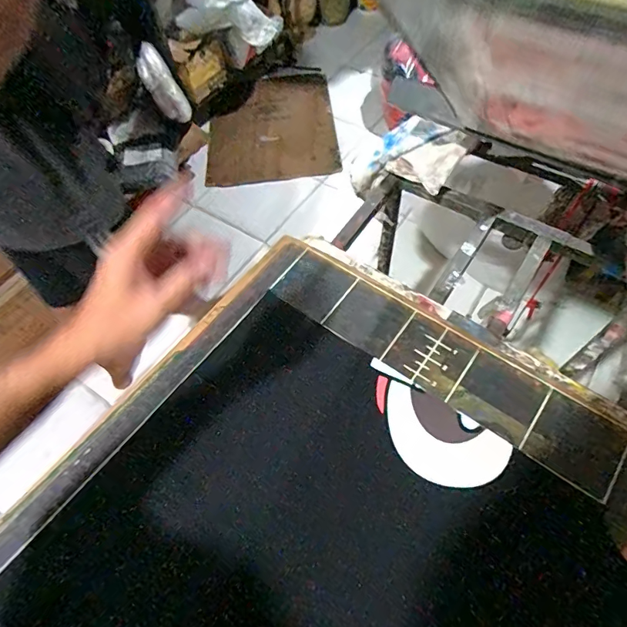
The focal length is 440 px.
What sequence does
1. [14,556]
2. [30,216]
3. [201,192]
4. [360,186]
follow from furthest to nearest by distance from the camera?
[201,192], [30,216], [360,186], [14,556]

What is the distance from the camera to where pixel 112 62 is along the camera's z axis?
1721mm

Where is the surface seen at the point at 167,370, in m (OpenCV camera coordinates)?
(-0.204, 0.079, 0.617)

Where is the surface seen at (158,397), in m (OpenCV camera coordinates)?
(-0.209, 0.114, 0.596)

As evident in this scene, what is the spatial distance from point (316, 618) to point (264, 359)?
1.052ft

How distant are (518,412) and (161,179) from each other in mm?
1772

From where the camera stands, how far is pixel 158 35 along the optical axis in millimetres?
1765

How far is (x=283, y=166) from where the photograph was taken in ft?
6.618

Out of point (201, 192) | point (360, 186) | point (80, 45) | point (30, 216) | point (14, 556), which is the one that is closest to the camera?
point (14, 556)

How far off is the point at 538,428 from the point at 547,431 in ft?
0.033

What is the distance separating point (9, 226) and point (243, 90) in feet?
4.749

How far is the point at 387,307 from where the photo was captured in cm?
64.6

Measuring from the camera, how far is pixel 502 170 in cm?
114.9

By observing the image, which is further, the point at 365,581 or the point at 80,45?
the point at 80,45

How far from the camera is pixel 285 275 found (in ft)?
2.262

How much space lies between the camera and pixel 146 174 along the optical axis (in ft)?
6.107

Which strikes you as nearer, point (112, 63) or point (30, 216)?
point (30, 216)

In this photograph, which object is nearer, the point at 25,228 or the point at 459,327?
the point at 459,327

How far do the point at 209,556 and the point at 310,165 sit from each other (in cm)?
176.6

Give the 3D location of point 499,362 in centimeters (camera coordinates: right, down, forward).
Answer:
(25.1, 6.6, 59.6)

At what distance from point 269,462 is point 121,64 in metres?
1.813

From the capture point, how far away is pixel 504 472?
52.7 centimetres

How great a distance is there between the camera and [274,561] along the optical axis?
0.539 meters
